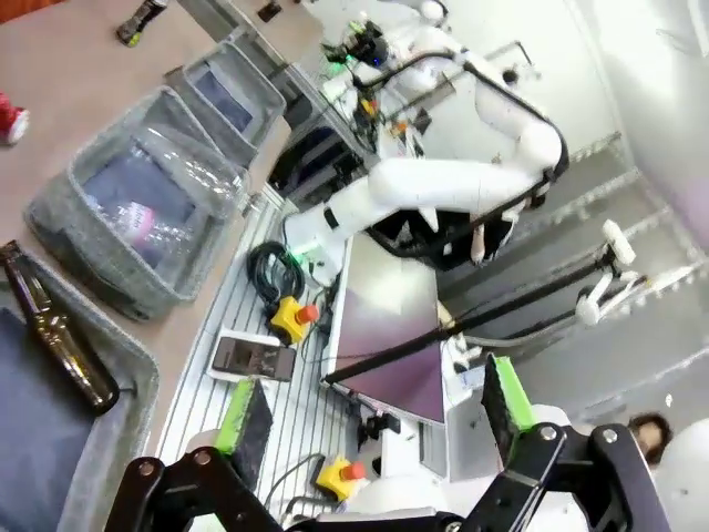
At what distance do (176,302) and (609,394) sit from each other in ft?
8.895

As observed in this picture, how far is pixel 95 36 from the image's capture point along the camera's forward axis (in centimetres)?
54.5

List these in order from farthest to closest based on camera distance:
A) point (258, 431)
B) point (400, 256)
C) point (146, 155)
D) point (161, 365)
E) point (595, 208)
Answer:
point (595, 208) → point (400, 256) → point (146, 155) → point (161, 365) → point (258, 431)

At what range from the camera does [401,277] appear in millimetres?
1322

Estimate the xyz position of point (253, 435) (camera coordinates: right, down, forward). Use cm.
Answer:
(-3.1, 5.0, 11.5)

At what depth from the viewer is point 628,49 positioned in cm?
218.9

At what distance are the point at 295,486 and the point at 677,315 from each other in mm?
2719

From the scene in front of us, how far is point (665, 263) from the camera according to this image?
94.40 inches

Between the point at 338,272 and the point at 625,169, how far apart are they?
134.23 inches

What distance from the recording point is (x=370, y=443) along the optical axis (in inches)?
36.71

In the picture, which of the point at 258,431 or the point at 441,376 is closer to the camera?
the point at 258,431

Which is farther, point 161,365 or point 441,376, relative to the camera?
point 441,376

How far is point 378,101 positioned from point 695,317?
2648mm

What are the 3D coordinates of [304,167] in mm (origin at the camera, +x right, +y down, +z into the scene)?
(-334, -685, 2575)

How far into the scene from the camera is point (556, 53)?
287.6cm

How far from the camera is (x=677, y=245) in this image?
238.9 centimetres

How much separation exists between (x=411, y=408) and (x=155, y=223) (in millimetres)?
762

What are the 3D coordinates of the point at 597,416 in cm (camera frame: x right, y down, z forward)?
(159.1, 94.3, 218.8)

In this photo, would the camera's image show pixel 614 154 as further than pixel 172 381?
Yes

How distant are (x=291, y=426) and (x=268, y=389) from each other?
0.308 feet

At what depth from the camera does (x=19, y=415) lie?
0.281 metres

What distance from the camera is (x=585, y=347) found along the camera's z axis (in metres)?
2.512

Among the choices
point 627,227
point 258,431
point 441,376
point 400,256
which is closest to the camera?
point 258,431
